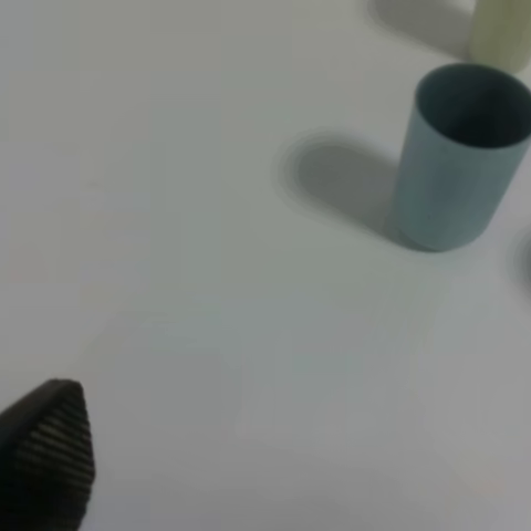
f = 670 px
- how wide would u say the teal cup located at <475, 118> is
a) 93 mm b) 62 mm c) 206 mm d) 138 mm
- b)
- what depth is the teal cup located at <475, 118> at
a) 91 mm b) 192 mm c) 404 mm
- c)
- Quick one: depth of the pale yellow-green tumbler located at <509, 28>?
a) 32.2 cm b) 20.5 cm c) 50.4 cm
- c)
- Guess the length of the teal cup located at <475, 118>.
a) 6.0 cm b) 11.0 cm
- b)
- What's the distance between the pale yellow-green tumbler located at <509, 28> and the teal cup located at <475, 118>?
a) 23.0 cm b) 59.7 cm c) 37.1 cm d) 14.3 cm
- d)
